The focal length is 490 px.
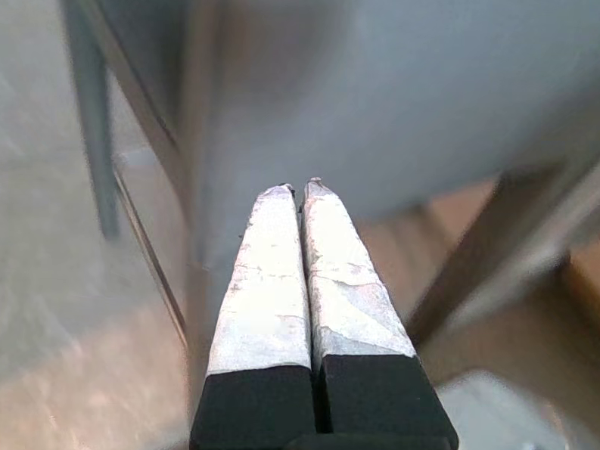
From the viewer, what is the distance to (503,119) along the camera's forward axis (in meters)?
0.302

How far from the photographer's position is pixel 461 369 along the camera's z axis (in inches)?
36.31

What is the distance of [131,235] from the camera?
922 mm

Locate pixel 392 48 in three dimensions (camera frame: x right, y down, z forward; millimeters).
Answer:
(37, -72, 206)

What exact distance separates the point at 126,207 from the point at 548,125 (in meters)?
0.806

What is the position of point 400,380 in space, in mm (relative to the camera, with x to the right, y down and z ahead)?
(15, 24, 76)

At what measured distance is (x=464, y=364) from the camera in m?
0.927

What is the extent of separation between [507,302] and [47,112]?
1.065 meters

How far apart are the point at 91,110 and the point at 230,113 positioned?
488 millimetres

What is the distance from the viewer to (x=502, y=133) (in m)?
0.317

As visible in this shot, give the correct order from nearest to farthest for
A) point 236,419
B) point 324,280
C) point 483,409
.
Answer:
point 236,419, point 324,280, point 483,409

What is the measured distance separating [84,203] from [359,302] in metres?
0.956

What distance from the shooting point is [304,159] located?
240 millimetres

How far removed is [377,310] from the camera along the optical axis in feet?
0.291

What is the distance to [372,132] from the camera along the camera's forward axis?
0.815ft

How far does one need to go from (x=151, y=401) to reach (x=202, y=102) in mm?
685

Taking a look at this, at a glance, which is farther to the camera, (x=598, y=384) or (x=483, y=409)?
(x=598, y=384)

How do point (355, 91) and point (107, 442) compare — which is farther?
point (107, 442)

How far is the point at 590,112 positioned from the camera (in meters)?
0.351

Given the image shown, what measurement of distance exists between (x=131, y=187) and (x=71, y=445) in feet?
1.649

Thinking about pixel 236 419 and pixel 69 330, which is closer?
pixel 236 419

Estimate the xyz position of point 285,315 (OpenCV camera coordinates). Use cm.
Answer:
(-0.3, 1.6, 8.7)

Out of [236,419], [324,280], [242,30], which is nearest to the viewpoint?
[236,419]
